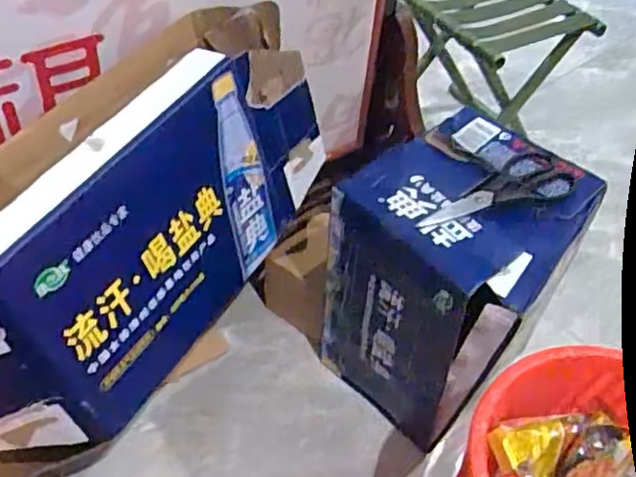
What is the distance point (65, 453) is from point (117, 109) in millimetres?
339

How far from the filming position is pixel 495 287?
2.067 ft

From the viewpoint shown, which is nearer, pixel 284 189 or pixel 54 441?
pixel 54 441

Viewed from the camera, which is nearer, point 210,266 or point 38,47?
point 38,47

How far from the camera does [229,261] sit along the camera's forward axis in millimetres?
740

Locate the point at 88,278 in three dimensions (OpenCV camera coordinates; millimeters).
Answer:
(-201, 35, 572)

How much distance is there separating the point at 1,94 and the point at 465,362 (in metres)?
0.528

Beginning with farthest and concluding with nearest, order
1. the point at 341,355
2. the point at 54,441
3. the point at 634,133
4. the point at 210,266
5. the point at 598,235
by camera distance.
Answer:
the point at 634,133
the point at 598,235
the point at 341,355
the point at 210,266
the point at 54,441

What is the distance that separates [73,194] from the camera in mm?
543

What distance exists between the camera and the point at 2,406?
0.575 m

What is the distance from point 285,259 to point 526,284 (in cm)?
36.5

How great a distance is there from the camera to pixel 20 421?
596 mm

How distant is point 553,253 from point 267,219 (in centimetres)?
32.6

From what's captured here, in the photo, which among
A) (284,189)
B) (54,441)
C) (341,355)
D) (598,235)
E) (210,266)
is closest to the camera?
(54,441)

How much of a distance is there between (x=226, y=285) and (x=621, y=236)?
0.829 metres

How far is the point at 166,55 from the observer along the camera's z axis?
2.155 feet

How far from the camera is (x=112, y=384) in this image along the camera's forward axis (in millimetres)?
627

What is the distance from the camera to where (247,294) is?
1003mm

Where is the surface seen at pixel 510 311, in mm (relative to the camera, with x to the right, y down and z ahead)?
(183, 70, 621)

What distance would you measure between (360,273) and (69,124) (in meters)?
0.346

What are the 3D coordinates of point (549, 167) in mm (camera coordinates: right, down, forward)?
(265, -82, 745)

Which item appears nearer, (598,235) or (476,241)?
(476,241)

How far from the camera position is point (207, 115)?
664mm
